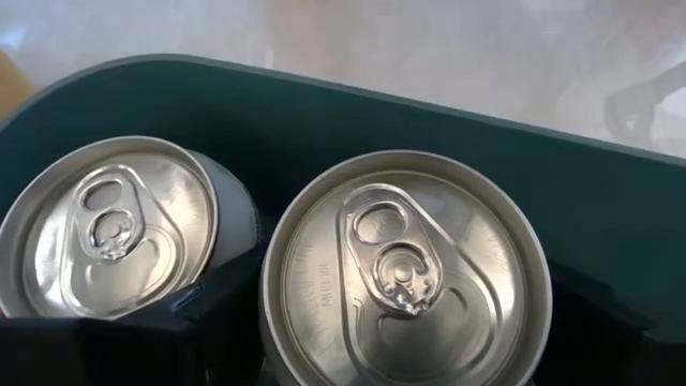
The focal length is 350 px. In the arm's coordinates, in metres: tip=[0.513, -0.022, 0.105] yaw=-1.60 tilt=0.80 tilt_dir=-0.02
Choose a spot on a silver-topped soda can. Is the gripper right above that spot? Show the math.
Silver-topped soda can: pixel (405, 299)
Going straight down, the gripper lands at: (378, 256)
Error right in the image ≈ 0.003 m
Error up in the image ≈ -0.018 m
Image right, in the arm's axes = (cos(yaw), sin(yaw)) = (cos(-1.60), sin(-1.60)) = (-0.029, -1.000)
Image up, in the arm's axes = (-sin(yaw), cos(yaw)) = (1.000, -0.029)
Move = error right × image right + error up × image up = 0.003 × (-0.029, -1.000) + (-0.018) × (1.000, -0.029) = (-0.018, -0.002) m
Goal = tip + move = (0.513, -0.022) + (-0.018, -0.002) = (0.495, -0.024) m
Distance to move = √((-0.018)² + (-0.002)²) = 0.018 m
Lined up (within 0.02 m)? 0.018 < 0.02, so yes
